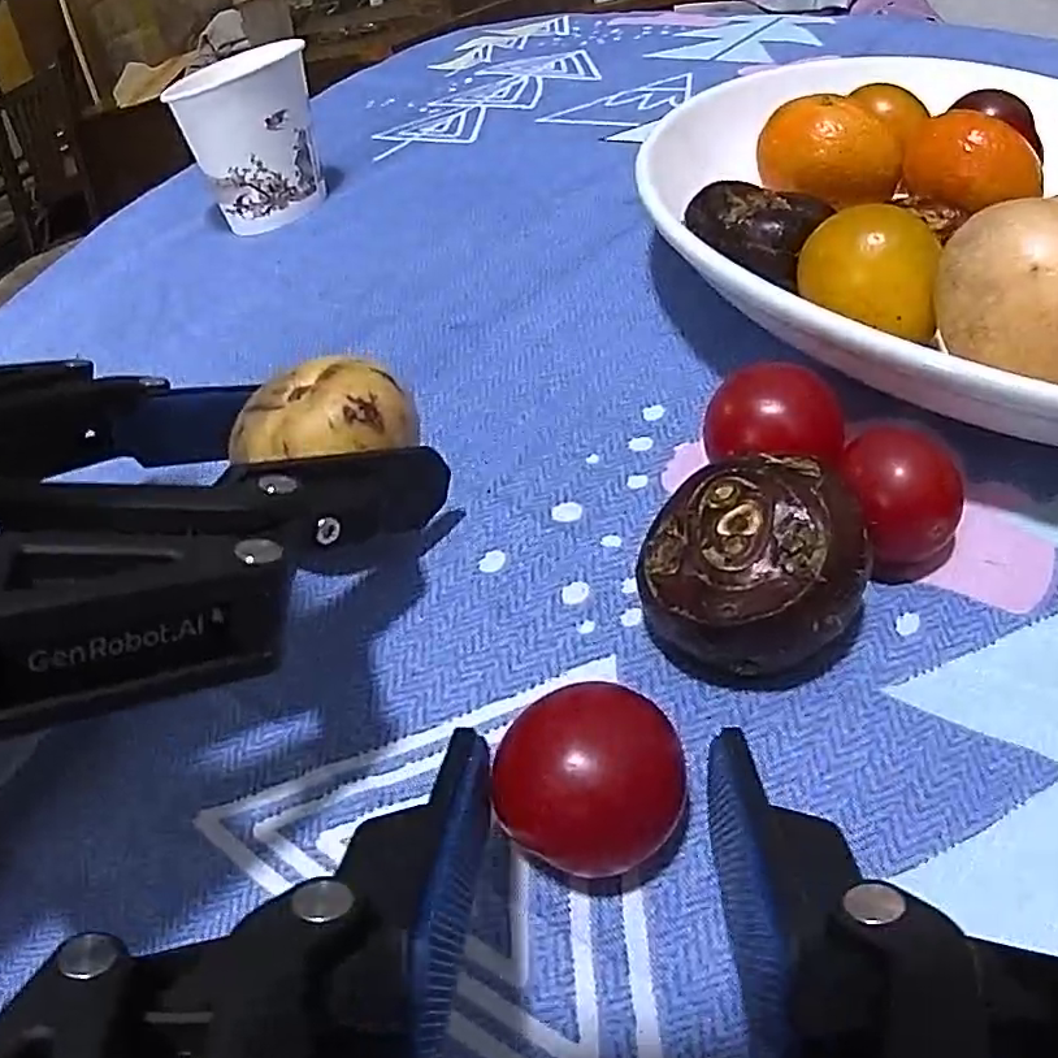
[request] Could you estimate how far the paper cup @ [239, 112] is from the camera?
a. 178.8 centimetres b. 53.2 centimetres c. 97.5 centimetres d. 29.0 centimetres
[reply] d.
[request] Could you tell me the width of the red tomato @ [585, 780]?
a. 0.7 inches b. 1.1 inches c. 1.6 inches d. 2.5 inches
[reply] b.
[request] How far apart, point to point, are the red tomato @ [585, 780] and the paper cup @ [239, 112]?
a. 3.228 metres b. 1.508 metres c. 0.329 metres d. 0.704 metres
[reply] c.
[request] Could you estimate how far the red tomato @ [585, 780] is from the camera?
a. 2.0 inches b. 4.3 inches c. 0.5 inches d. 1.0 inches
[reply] b.
